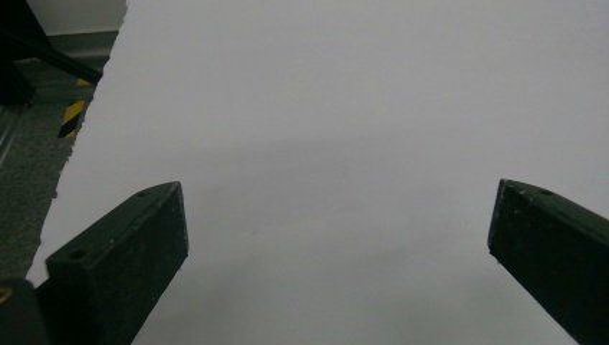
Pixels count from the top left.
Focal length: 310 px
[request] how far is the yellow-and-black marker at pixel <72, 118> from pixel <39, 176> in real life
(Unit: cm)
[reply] 28.5 cm
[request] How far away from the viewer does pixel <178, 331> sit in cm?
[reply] 13.9 cm
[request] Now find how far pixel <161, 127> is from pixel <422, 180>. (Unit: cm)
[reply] 17.1 cm
